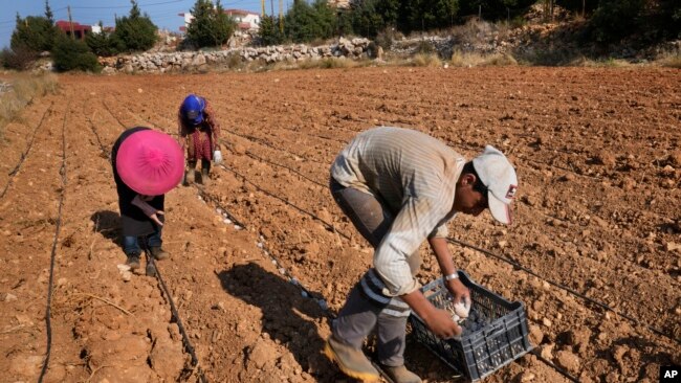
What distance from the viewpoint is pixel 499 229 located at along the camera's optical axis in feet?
15.0

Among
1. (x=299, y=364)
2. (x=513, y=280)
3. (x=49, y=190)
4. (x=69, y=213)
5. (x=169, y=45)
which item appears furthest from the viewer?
(x=169, y=45)

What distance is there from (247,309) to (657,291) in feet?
8.47

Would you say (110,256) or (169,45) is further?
(169,45)

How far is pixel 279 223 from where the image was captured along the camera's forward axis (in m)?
5.09

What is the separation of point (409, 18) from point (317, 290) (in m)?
27.2

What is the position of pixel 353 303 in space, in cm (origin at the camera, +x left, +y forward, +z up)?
(-6, 266, -55)

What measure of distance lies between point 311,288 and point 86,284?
167 cm

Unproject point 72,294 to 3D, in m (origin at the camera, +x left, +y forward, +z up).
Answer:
(1.86, 3.81, -0.72)

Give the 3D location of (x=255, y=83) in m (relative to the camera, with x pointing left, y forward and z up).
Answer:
(2.68, 17.22, 3.40)

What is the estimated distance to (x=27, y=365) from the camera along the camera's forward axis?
3.15m

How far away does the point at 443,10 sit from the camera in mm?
26625

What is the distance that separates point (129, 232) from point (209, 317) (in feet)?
3.86

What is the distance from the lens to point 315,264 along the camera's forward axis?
14.0 ft

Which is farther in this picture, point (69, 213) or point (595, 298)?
point (69, 213)

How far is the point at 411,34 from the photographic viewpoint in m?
27.2

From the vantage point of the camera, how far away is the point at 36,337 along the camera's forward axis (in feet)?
11.4

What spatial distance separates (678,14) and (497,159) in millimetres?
14402

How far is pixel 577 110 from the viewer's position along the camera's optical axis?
7664 mm

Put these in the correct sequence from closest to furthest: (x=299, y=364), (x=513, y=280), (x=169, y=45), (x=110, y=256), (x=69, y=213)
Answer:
(x=299, y=364), (x=513, y=280), (x=110, y=256), (x=69, y=213), (x=169, y=45)

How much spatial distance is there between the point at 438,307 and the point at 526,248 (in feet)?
4.05

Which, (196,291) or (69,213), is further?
(69,213)

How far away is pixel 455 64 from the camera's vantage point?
1605 centimetres
